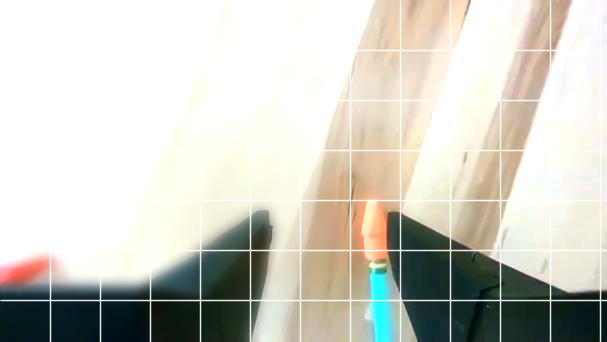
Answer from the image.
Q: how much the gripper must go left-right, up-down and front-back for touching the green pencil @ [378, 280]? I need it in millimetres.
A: 22mm right; 36mm down; 15mm forward
